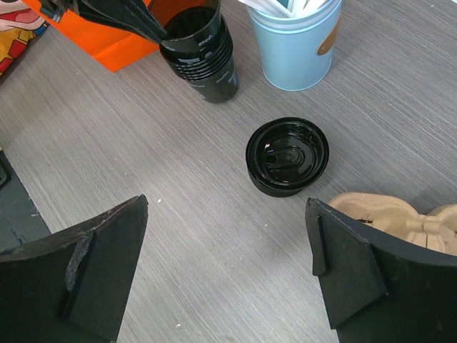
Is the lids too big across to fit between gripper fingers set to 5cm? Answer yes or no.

yes

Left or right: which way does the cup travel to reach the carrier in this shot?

right

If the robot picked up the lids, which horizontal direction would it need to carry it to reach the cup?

left

